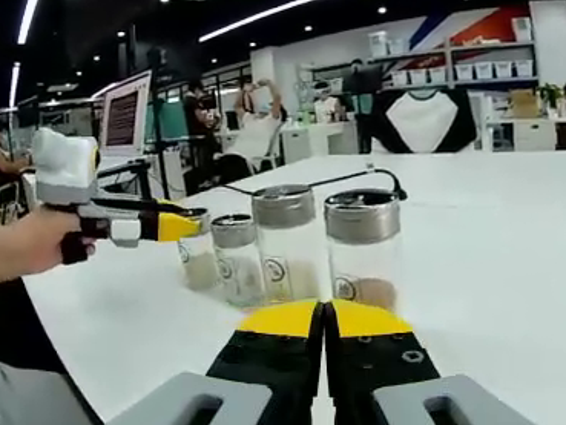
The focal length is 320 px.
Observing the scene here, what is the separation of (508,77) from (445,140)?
3.77m

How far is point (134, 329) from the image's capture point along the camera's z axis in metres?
0.29

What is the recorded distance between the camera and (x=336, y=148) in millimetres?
3936

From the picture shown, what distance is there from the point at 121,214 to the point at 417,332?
29.5 cm

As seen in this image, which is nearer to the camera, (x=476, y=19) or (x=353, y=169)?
(x=353, y=169)

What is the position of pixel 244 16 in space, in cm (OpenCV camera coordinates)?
(-65.8, -291.1, 422.3)

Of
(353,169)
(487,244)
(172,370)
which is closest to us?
(172,370)

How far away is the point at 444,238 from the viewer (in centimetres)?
40.9

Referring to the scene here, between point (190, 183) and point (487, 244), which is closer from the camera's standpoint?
point (487, 244)

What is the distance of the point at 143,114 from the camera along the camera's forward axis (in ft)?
2.70

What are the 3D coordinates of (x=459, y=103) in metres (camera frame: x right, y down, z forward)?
(0.751, -0.447, 1.177)

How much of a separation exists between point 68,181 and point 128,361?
0.17 m

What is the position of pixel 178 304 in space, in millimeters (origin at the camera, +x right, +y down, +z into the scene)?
(-117, 106, 342)

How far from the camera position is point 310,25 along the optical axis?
4.99 metres

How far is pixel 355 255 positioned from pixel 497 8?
18.047 ft

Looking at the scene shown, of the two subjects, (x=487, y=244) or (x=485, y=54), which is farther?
(x=485, y=54)

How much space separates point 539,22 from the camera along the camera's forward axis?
3.00 m

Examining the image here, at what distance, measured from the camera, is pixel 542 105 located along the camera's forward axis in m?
2.08

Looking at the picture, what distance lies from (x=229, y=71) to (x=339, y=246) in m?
5.58

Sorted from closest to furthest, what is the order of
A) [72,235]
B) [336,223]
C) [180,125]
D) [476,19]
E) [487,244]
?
[336,223]
[72,235]
[487,244]
[180,125]
[476,19]

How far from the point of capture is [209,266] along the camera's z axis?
37.1 cm

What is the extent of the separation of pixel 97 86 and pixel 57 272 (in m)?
5.30

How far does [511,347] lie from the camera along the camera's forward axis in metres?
0.19
